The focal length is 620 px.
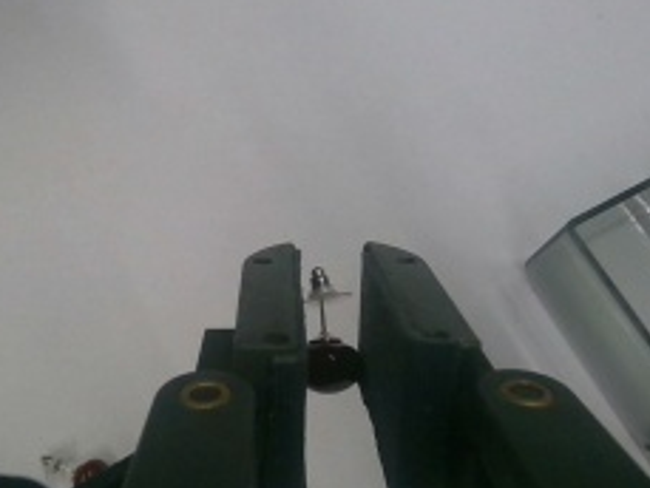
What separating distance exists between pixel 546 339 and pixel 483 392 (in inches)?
5.56

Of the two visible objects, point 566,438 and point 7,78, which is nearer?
point 566,438

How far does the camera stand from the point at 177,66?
0.224 metres

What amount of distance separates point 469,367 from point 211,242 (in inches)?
5.46

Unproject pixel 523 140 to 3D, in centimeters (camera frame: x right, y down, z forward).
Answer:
(6.9, -3.6, 22.5)

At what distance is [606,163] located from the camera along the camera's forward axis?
22.5 cm

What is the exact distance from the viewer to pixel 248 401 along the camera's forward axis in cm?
6.8

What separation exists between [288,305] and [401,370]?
1.8cm

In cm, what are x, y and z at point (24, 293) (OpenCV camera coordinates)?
(-9.7, 1.6, 19.0)

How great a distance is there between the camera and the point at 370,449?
184 millimetres

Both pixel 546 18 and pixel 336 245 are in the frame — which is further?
pixel 546 18

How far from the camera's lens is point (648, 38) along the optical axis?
0.245 m

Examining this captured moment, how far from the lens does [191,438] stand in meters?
0.061

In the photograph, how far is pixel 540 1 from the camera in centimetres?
24.7

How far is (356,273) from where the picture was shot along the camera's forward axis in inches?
7.99

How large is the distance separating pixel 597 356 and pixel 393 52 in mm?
126

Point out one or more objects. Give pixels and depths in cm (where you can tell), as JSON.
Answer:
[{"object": "silver pin", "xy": [322, 287]}, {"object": "dark bead", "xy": [330, 367], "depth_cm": 9.6}]
